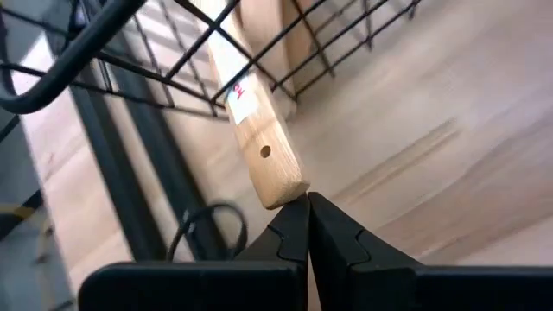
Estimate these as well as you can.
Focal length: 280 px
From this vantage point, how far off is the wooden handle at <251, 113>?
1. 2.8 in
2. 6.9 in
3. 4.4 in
3
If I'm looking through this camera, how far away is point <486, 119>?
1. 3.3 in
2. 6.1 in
2
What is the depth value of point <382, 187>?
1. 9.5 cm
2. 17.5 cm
2
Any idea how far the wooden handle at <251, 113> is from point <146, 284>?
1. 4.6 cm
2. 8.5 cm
2
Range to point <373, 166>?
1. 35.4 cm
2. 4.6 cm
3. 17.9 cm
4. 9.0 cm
3
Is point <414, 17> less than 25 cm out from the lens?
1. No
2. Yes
2
